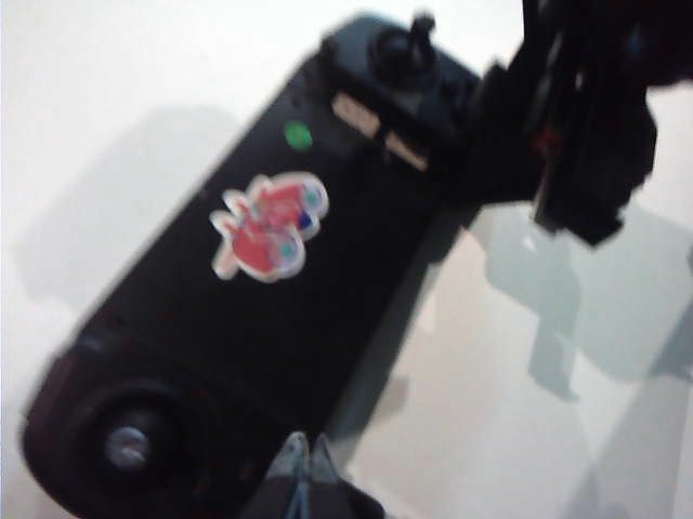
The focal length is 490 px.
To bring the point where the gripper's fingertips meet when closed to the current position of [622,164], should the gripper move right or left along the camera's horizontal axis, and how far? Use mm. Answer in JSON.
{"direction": "right", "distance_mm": 83}

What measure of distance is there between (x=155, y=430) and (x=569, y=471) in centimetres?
17.2

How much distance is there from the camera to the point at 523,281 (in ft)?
0.771

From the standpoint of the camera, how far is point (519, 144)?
6.37 inches

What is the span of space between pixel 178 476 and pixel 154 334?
40mm

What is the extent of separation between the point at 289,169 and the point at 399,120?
5.0 cm

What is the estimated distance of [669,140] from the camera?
0.308 m

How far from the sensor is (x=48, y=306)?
16.4 centimetres

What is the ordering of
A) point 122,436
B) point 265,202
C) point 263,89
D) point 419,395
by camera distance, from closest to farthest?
point 122,436 → point 265,202 → point 419,395 → point 263,89

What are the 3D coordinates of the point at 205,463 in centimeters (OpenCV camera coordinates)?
(-4.0, 5.3, 13.0)

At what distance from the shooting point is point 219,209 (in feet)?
0.548

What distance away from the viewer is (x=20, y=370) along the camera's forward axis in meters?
0.155

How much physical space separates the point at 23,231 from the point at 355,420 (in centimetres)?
13.5

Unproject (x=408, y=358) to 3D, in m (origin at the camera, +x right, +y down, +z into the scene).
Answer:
(0.022, 0.040, 0.202)

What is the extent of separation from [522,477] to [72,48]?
251 mm

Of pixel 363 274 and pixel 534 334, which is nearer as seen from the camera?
pixel 363 274

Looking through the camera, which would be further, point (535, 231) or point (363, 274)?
point (535, 231)

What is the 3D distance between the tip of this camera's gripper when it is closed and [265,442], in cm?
4.8

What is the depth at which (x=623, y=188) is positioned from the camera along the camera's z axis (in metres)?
0.133

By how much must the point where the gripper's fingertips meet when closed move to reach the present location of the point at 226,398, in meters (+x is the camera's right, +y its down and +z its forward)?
(-0.027, 0.001, 0.045)

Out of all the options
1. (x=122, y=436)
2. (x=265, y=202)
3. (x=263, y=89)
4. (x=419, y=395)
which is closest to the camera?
(x=122, y=436)

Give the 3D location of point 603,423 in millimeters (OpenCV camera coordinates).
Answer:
(113, 74, 225)

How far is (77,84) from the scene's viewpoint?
7.52 inches

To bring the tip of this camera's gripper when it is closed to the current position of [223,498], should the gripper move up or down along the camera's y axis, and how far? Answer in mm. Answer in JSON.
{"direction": "down", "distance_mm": 24}

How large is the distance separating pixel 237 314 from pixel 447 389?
97 mm

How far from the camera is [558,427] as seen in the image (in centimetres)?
21.6

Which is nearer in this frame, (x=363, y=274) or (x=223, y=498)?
(x=223, y=498)
